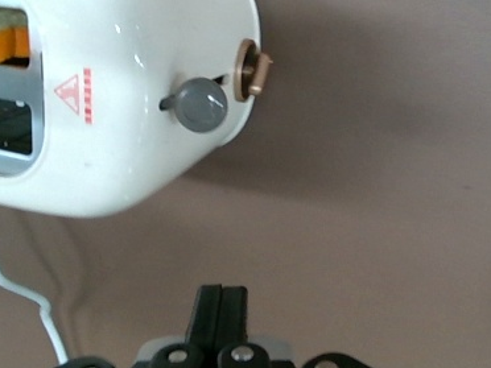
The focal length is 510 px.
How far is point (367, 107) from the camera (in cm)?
33.9
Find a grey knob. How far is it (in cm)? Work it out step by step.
Position in the image: (198, 100)
Edge pixels: (179, 86), (218, 125)
Size in the image = sqrt((218 - 179)^2 + (125 - 86)^2) = 55 px
True size ≈ 2.4 cm
Depth = focal length * true size / size in the image = 510 * 2.4 / 55 = 22.3 cm
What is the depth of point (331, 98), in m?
0.345
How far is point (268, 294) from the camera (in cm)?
39.7
